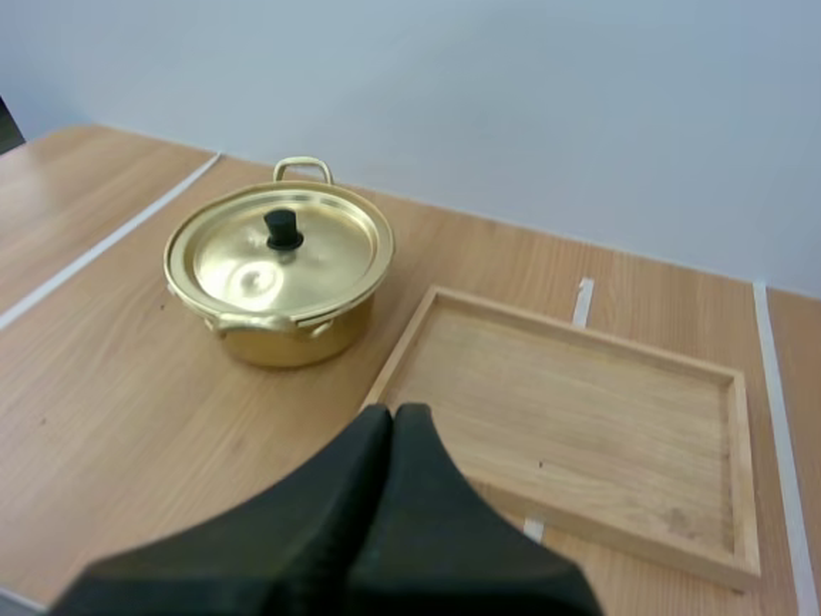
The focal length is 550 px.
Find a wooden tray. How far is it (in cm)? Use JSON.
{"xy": [602, 437], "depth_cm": 38.9}
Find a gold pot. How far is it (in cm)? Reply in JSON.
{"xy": [282, 261], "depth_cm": 40.6}
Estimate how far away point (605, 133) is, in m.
0.50
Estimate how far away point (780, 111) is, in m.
0.44
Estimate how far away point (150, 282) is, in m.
0.49
